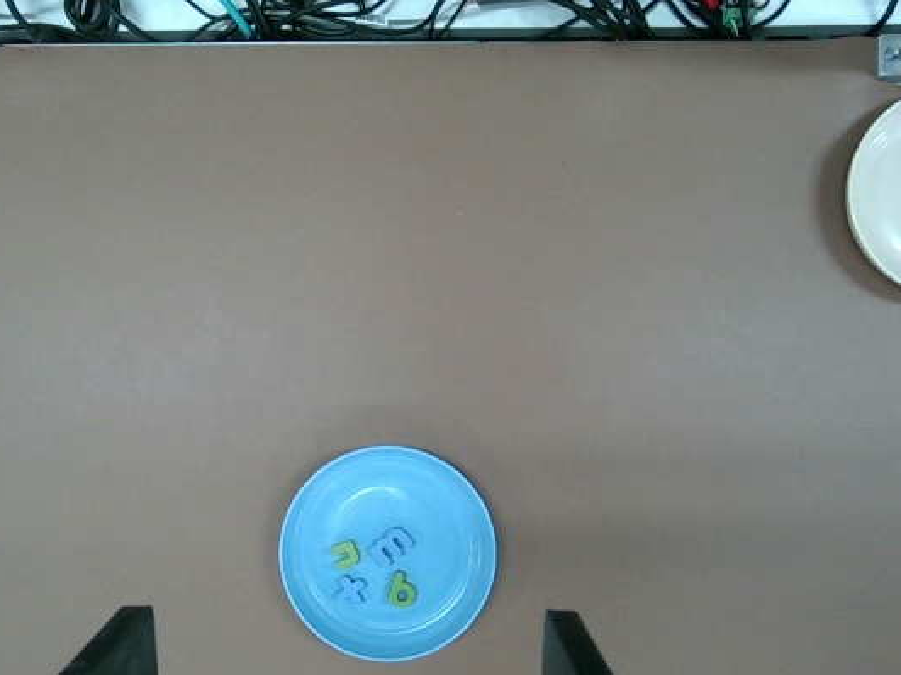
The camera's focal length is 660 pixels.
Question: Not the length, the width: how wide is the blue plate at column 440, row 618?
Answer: 7.9 inches

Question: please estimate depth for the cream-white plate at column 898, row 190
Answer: I'd estimate 24.5 inches.

